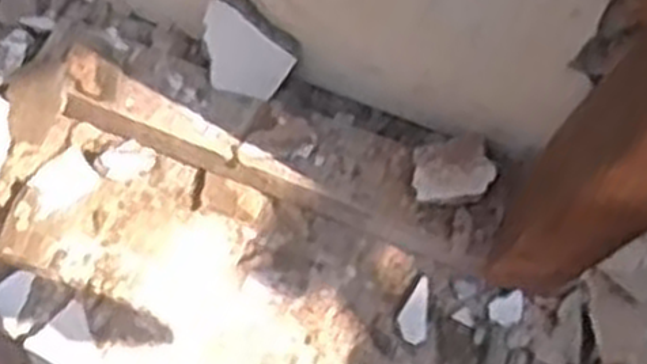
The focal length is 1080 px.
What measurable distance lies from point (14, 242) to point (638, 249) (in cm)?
70.7

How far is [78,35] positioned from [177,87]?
145 millimetres

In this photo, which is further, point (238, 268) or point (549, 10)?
point (238, 268)

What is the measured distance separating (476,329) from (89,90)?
21.11 inches

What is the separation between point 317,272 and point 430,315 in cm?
14.2

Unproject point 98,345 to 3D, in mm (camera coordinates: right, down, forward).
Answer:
(-265, 194, 1262)

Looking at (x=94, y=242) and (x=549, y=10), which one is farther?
(x=94, y=242)

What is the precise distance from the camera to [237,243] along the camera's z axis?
1.31 metres

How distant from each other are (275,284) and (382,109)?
0.817 ft

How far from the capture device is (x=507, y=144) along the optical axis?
4.132 ft

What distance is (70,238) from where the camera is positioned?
50.72 inches

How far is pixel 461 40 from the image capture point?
108.7 centimetres

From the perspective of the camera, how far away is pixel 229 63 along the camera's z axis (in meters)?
1.25

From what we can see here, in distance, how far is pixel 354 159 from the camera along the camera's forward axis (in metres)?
1.26

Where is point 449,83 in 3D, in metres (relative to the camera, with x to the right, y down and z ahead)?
(0.137, -0.108, 1.191)

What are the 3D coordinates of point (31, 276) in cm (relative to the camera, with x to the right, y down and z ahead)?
(-34.7, 11.3, 126.3)

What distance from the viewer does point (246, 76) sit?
1.26 metres

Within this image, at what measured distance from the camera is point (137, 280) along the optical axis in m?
1.30

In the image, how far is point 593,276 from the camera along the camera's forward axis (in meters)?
1.22

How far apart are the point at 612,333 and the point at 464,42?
379mm
